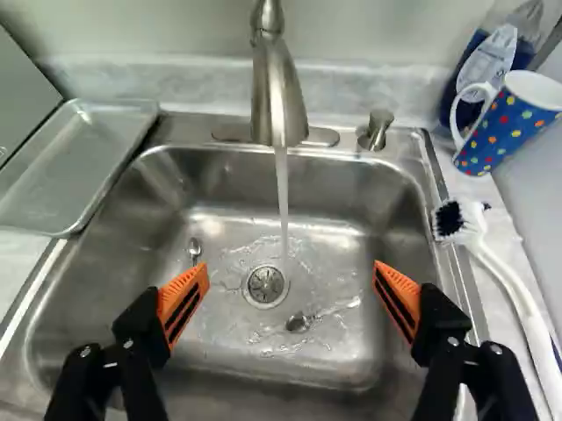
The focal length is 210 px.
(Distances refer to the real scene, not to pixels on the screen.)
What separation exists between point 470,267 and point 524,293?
0.06 meters

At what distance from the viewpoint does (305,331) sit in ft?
1.47

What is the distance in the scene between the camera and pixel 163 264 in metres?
0.49

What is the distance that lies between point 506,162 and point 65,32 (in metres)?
0.85

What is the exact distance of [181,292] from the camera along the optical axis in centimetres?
13.9

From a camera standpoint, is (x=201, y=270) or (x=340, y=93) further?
(x=340, y=93)

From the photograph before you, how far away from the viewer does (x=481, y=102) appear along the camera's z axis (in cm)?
33.6

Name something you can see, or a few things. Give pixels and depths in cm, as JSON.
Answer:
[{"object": "shallow rectangular tray", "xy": [75, 167], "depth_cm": 39.3}, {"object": "ceramic mug", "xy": [505, 127], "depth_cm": 28.6}]

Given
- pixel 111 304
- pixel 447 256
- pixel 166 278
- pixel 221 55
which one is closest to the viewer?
pixel 447 256

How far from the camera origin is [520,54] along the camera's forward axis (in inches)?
11.01

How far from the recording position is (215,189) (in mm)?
505

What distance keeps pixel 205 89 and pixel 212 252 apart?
14.53 inches

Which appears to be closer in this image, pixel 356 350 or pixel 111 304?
pixel 111 304

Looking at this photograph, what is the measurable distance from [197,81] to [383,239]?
1.709 feet

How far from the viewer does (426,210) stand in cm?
34.6

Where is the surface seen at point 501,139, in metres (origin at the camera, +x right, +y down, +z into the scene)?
(0.313, -0.119, 0.301)

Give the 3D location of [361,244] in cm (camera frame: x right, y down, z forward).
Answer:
(17.6, 5.9, 51.2)

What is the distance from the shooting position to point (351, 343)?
1.410 ft
